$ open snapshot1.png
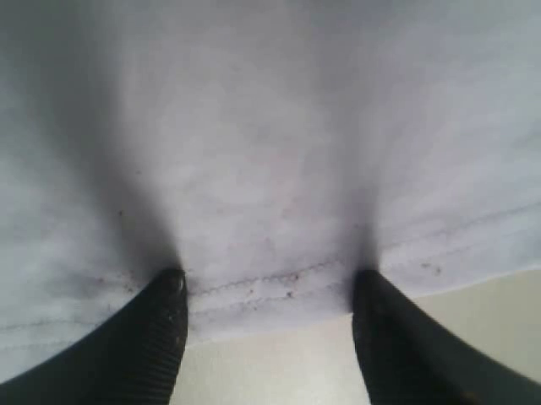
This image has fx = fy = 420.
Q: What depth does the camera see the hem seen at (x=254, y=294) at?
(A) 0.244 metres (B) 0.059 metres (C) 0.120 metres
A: C
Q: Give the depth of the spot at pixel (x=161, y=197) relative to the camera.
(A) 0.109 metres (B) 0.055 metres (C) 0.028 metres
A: A
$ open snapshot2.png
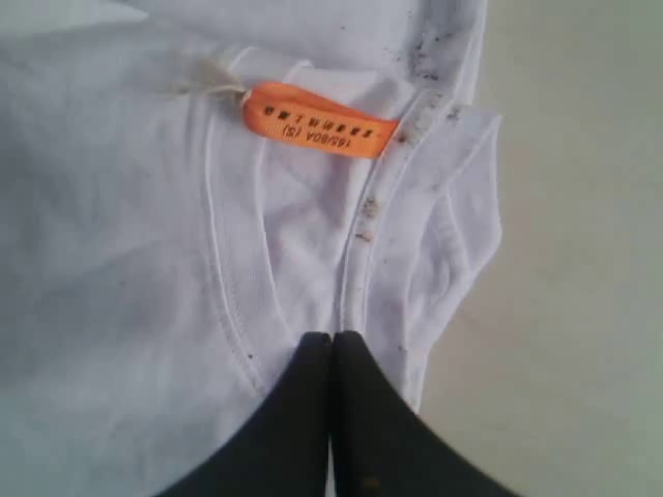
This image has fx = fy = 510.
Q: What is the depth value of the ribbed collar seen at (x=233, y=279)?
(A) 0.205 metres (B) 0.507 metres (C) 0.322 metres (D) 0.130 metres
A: A
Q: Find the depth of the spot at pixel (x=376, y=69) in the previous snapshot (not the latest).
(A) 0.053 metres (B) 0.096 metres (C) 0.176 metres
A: B
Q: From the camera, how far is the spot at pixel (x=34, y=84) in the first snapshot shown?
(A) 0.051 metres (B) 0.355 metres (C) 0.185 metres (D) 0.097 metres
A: D
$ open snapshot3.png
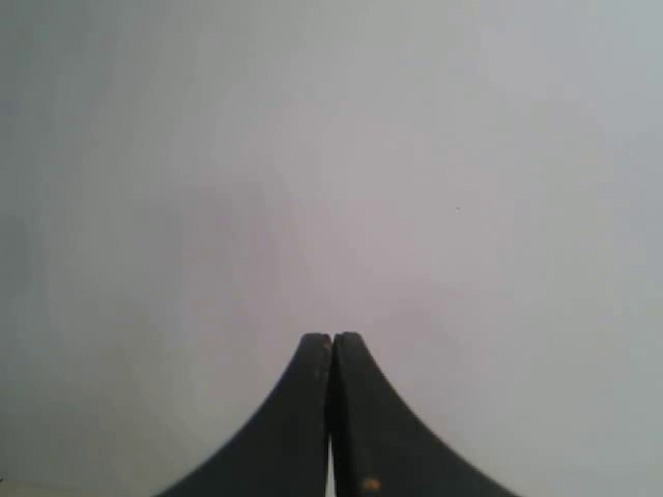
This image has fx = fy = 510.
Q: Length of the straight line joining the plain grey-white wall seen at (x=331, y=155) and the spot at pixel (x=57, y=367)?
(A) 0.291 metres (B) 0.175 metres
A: A
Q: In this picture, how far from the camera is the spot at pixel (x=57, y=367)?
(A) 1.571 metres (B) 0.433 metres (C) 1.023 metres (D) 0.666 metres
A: B
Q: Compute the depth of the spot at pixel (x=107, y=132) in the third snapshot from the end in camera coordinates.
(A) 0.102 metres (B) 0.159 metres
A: A
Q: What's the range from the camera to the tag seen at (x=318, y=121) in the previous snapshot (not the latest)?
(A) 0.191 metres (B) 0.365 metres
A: A
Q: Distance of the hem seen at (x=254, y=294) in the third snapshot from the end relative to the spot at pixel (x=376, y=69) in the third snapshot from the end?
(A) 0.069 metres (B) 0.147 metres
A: A
